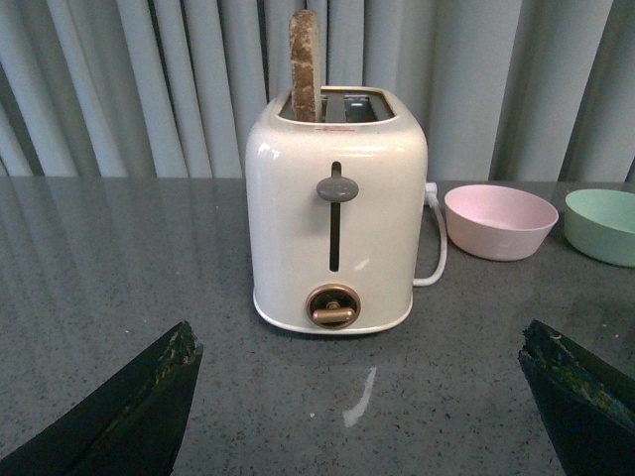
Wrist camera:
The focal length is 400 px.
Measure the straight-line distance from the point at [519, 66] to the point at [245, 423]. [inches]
around 23.7 in

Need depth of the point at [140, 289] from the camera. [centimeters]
around 38.3 cm

